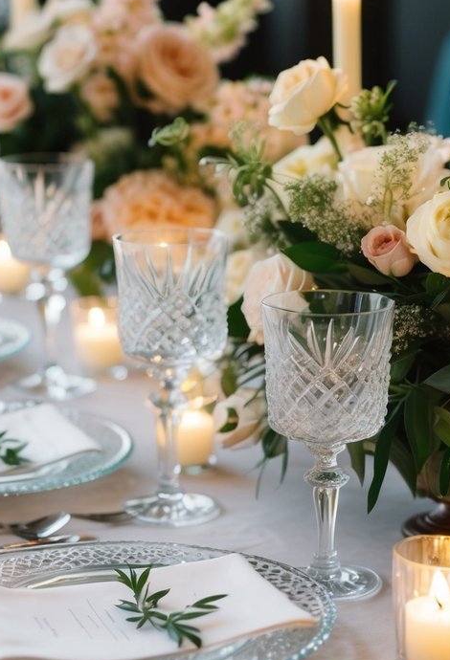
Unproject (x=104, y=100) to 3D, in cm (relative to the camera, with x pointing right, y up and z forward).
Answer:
(-19, 36, 211)

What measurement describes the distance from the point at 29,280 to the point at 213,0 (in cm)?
430

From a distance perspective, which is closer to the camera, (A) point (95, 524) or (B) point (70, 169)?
(A) point (95, 524)

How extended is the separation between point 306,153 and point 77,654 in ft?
2.13

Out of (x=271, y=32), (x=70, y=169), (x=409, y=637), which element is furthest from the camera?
(x=271, y=32)

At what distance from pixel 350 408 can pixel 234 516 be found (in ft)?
0.92

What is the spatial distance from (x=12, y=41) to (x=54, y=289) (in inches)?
28.3

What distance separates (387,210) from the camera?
1192 millimetres

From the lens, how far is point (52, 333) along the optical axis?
1.68 m

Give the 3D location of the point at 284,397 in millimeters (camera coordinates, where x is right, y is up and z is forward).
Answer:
(46, -51, 1048)

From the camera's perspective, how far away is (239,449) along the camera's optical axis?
57.3 inches

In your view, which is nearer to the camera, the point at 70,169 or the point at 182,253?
the point at 182,253

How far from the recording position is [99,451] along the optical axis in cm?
136

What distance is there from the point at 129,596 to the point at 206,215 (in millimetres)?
1106

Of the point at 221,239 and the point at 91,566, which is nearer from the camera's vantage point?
the point at 91,566

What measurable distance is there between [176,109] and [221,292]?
906 millimetres

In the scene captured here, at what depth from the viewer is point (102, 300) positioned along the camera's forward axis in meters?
1.80

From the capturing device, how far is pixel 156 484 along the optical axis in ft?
4.41

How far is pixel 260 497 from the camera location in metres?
1.32

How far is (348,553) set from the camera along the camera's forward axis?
119 cm

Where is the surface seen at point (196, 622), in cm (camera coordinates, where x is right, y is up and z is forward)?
(-2, -20, 95)

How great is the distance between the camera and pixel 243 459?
144 centimetres

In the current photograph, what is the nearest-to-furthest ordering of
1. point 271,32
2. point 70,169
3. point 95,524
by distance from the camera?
point 95,524, point 70,169, point 271,32
